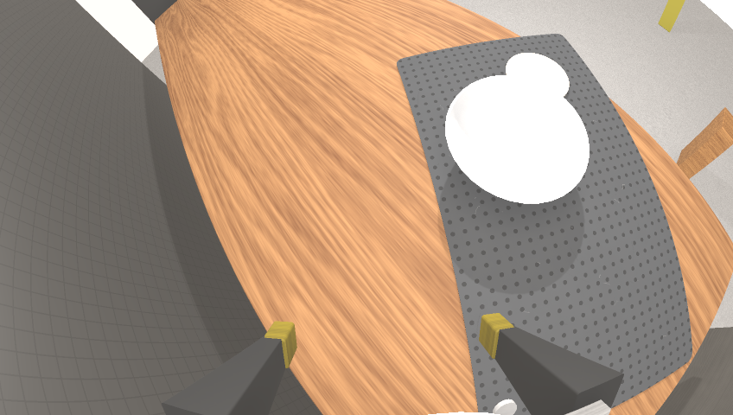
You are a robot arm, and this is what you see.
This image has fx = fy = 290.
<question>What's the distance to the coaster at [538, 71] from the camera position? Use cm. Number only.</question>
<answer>29.6</answer>
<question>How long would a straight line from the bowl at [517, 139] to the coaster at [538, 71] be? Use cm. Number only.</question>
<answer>11.8</answer>
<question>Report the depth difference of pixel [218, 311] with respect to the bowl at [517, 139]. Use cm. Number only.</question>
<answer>22.7</answer>
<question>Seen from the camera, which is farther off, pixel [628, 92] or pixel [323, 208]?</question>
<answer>pixel [628, 92]</answer>
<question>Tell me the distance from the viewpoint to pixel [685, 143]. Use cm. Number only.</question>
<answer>89.3</answer>
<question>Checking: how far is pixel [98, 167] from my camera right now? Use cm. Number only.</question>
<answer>40.6</answer>
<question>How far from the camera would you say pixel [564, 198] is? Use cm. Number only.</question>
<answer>24.7</answer>
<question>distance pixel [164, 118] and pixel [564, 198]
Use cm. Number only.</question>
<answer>122.2</answer>
